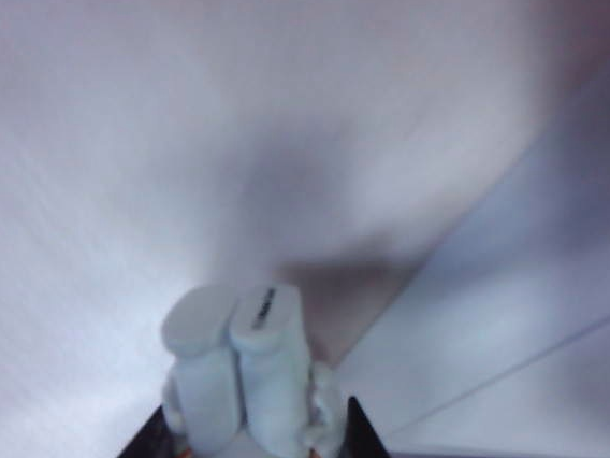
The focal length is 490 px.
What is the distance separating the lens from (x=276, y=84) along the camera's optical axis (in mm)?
81

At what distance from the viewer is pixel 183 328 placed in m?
0.082

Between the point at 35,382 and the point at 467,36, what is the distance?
11.6 centimetres

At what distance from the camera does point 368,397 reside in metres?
0.114

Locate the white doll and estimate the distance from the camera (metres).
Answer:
(237,363), 0.084 metres

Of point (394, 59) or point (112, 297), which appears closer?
point (394, 59)

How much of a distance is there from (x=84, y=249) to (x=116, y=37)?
42 mm

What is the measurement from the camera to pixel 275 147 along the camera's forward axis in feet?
0.282

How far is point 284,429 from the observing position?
84 millimetres

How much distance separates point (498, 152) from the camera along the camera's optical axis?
0.085m

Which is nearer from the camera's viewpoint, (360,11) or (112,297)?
(360,11)

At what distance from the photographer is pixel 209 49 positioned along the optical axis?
0.257 ft

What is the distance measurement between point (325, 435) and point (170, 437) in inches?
1.05

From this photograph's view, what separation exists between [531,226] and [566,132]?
0.060 feet

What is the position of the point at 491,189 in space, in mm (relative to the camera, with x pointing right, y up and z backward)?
(34, 7, -88)

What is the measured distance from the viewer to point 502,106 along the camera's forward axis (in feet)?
0.265

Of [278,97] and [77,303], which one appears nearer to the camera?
[278,97]

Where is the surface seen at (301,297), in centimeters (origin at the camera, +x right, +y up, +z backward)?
(-0.1, -1.4, -10.1)
